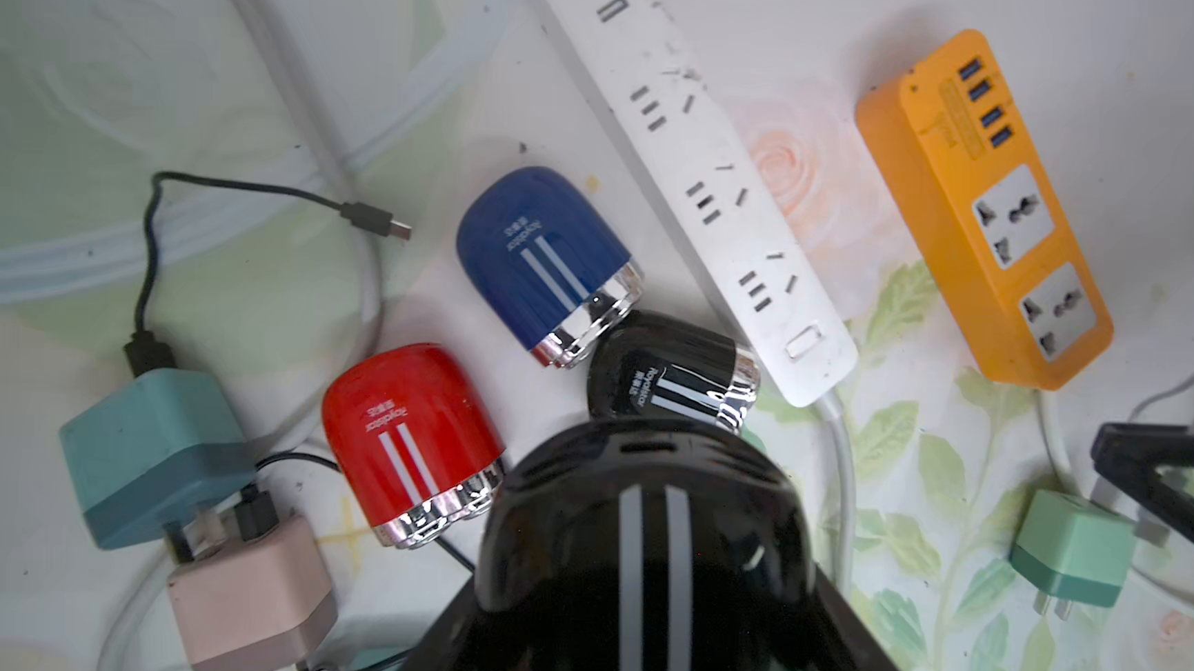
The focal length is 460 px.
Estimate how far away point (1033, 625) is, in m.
0.269
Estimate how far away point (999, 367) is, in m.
0.236
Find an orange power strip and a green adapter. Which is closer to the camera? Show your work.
Orange power strip: pixel (945, 134), depth: about 20.3 cm
Green adapter: pixel (1073, 547), depth: about 23.7 cm
Compare the depths: 20.3 < 23.7
Answer: orange power strip
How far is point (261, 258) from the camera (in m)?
0.188
